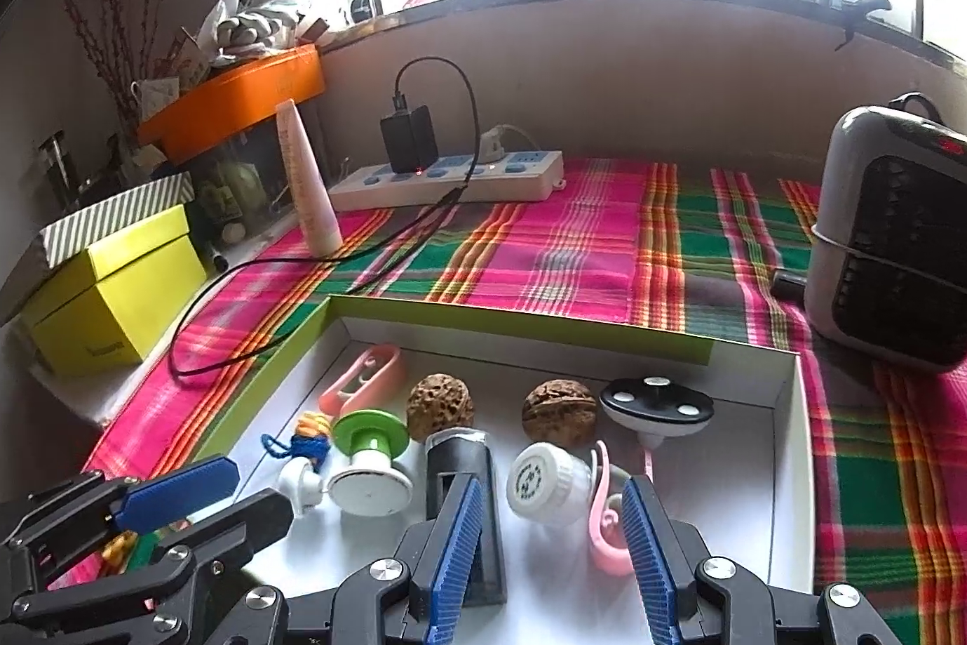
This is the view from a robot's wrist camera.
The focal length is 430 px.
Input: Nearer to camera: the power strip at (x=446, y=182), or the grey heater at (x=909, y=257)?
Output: grey heater
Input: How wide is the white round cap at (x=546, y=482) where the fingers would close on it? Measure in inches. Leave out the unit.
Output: 1.2
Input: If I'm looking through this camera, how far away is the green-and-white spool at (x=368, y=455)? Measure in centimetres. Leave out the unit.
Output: 15.3
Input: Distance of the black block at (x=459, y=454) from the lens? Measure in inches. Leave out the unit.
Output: 6.1
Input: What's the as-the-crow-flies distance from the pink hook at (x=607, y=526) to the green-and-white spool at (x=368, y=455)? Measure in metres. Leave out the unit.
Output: 0.092
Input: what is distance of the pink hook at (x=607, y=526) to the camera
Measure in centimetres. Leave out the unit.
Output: 13.7
